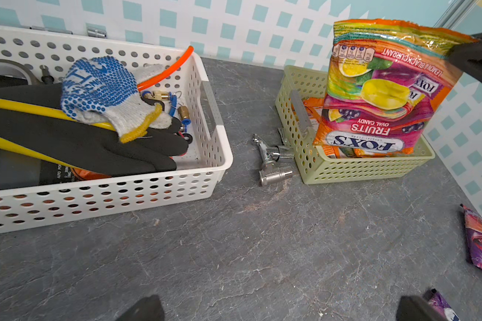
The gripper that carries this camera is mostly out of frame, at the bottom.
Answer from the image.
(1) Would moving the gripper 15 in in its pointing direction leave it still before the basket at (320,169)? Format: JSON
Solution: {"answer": false}
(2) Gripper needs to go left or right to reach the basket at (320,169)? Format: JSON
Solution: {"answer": "right"}
